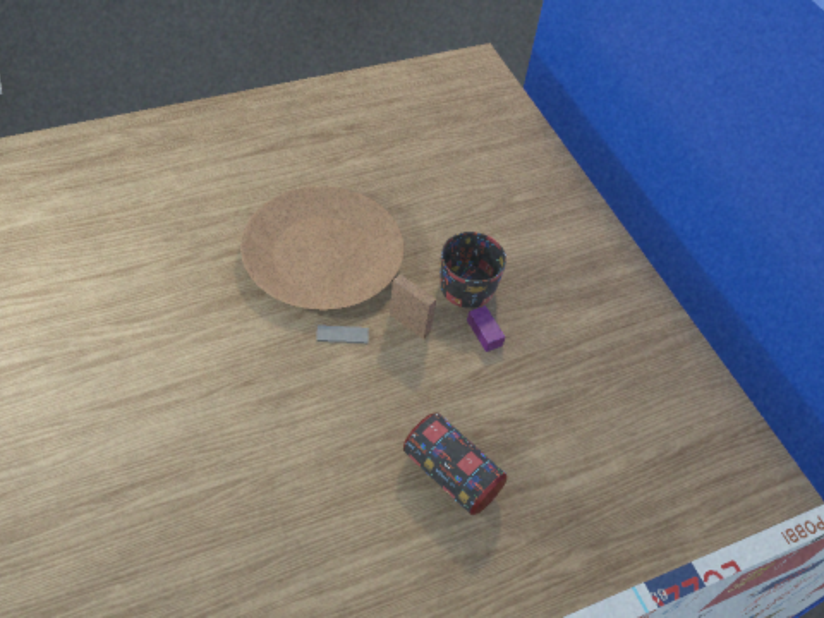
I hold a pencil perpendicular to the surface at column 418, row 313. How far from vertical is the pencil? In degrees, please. 90
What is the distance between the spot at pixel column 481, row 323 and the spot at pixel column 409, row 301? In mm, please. 112
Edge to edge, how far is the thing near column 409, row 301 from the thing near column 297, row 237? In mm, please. 26
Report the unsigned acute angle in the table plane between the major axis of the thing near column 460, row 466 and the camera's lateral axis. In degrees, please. 45
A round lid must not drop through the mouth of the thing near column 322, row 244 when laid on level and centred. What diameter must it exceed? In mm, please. 236
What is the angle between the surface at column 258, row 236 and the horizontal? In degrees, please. 26
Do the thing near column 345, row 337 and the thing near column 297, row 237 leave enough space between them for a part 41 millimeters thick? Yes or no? no
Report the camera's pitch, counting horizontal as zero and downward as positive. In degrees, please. 53
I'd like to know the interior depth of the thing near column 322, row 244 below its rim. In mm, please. 21
